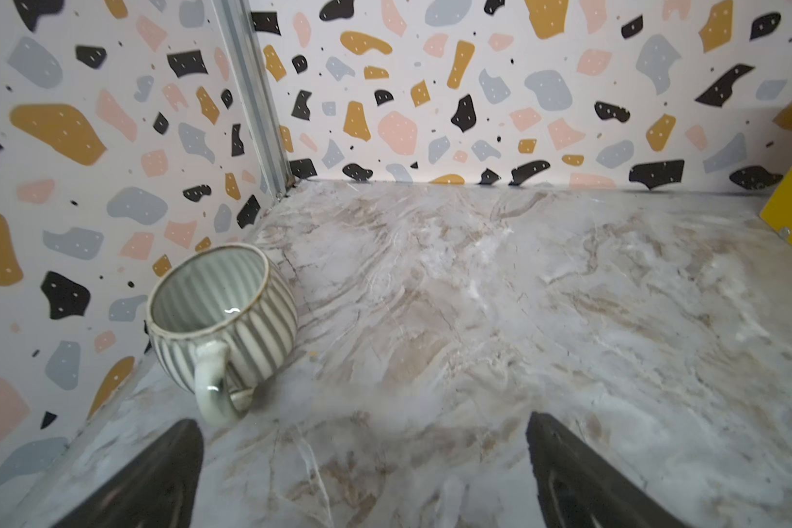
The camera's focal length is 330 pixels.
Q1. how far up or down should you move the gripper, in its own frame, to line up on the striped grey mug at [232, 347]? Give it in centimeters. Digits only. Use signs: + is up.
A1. -5.4

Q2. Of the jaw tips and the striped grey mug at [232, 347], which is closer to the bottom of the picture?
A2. the jaw tips

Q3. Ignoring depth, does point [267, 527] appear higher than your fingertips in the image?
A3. no

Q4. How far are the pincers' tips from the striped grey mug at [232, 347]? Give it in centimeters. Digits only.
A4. 13.9

